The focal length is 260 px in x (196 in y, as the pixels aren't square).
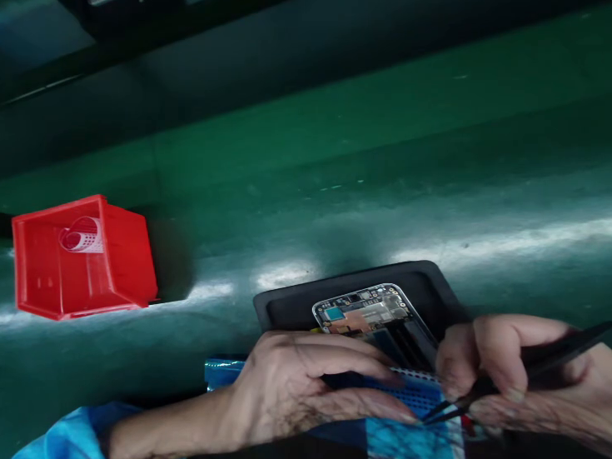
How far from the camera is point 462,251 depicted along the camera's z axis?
0.818 ft

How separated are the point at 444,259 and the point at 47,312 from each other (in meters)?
0.373

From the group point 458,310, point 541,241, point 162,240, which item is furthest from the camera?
point 162,240

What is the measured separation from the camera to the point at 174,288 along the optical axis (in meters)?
0.261

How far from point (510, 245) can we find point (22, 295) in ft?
1.418

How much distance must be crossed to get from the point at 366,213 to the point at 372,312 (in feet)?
0.385

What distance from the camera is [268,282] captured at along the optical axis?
254mm

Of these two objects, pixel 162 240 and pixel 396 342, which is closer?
pixel 396 342

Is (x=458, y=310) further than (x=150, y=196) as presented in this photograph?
No

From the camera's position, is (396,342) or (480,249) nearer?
(396,342)

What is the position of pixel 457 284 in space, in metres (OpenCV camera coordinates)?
(0.124, 0.062, 0.245)

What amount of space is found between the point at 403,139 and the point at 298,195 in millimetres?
121

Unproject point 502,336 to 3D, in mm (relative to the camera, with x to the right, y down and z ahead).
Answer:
(98, 73, 151)

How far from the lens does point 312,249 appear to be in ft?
0.849

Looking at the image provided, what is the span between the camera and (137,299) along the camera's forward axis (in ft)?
0.710

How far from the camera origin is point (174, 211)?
0.280 m

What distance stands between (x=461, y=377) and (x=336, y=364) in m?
0.063

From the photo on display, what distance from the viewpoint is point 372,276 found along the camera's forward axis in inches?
9.19

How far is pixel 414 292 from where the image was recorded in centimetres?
23.0

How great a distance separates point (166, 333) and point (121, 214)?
16.8 centimetres

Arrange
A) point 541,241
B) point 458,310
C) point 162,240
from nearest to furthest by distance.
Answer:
point 458,310 < point 541,241 < point 162,240

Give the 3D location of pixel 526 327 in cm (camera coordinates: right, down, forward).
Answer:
(11.2, 6.8, 15.6)

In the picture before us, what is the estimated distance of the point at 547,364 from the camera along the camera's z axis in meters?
0.147
